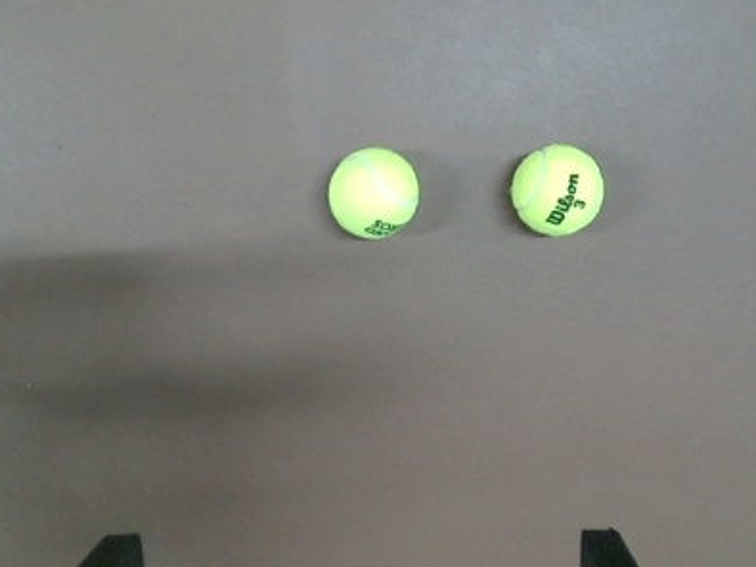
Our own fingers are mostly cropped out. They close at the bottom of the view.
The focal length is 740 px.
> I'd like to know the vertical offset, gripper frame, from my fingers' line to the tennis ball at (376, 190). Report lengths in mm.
up by 77 mm
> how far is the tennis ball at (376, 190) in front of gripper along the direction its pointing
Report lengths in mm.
379 mm
